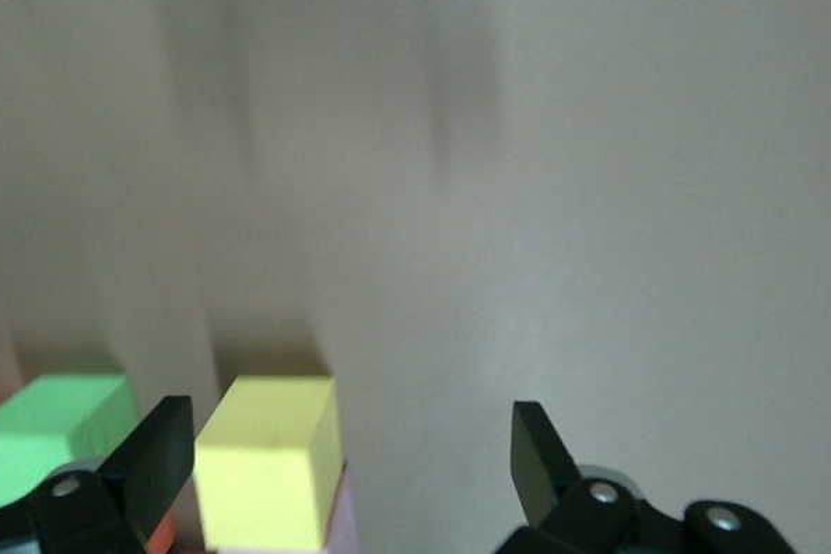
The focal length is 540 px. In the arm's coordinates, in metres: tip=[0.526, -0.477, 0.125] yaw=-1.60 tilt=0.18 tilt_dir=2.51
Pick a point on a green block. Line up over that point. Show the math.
Green block: pixel (67, 417)
Going straight down, the gripper lands at: (393, 281)
Error right in the picture ~ -0.174 m
Error up in the picture ~ -0.066 m
Picture right, in the arm's axes = (cos(yaw), sin(yaw)) = (cos(-1.60), sin(-1.60)) = (-0.029, -1.000)
Picture up, in the arm's axes = (-sin(yaw), cos(yaw)) = (1.000, -0.029)
Move = error right * picture right + error up * picture up = -0.174 * (-0.029, -1.000) + (-0.066) * (1.000, -0.029) = (-0.061, 0.176) m
Goal = tip + move = (0.526, -0.477) + (-0.061, 0.176) = (0.465, -0.301) m
Distance to move = sqrt((-0.061)**2 + 0.176**2) = 0.186 m
Lined up already (within 0.02 m)? 0.186 >= 0.02, so no
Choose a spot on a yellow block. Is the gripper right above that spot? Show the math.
Yellow block: pixel (269, 448)
Going straight down, the gripper lands at: (393, 281)
Error right in the picture ~ -0.054 m
Error up in the picture ~ -0.063 m
Picture right, in the arm's axes = (cos(yaw), sin(yaw)) = (cos(-1.60), sin(-1.60)) = (-0.029, -1.000)
Picture up, in the arm's axes = (-sin(yaw), cos(yaw)) = (1.000, -0.029)
Move = error right * picture right + error up * picture up = -0.054 * (-0.029, -1.000) + (-0.063) * (1.000, -0.029) = (-0.061, 0.056) m
Goal = tip + move = (0.526, -0.477) + (-0.061, 0.056) = (0.465, -0.421) m
Distance to move = sqrt((-0.061)**2 + 0.056**2) = 0.083 m
Lined up (within 0.02 m)? 0.083 >= 0.02, so no
